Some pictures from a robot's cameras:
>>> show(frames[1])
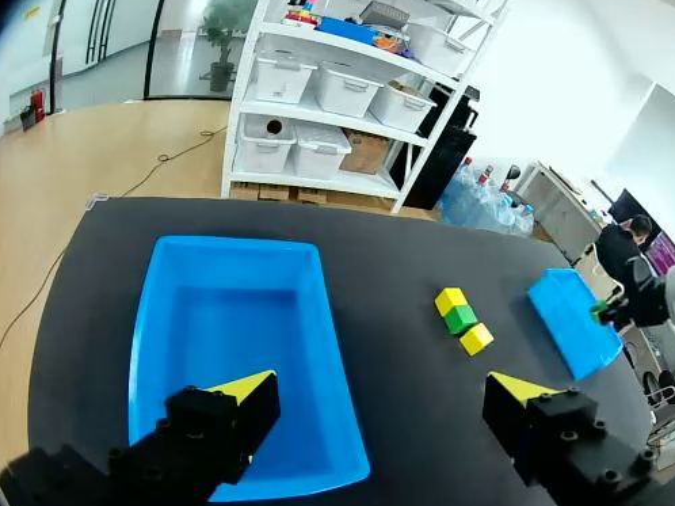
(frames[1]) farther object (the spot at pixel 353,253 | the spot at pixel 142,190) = The spot at pixel 142,190.
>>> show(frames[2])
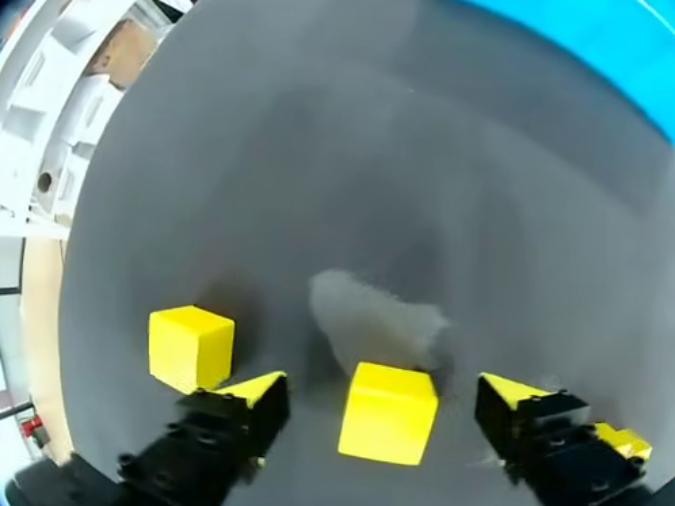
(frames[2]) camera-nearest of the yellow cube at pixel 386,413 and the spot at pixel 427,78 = The yellow cube at pixel 386,413.
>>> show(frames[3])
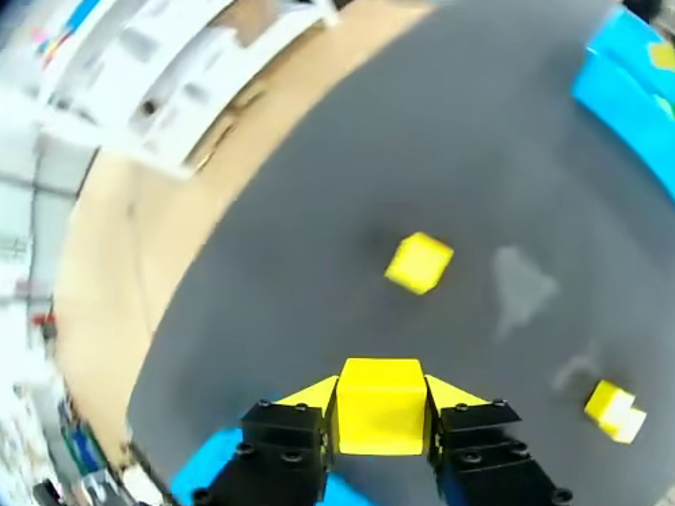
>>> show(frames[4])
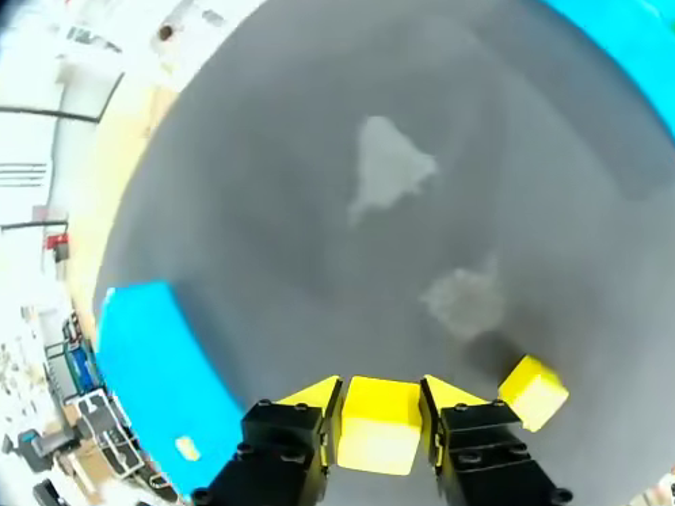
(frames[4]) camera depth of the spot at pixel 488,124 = 0.15m.
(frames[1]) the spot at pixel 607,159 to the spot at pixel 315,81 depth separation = 0.54m.
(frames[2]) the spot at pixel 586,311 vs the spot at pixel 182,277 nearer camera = The spot at pixel 586,311.
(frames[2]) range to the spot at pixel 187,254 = 0.14m.
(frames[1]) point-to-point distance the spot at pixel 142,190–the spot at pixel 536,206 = 3.47m.
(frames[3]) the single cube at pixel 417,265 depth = 0.19m.
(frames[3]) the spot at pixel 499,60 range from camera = 0.21m.
